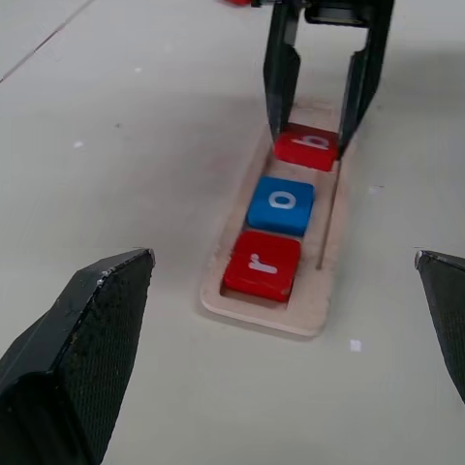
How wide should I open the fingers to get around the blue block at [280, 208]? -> I'd estimate 3.0 cm.
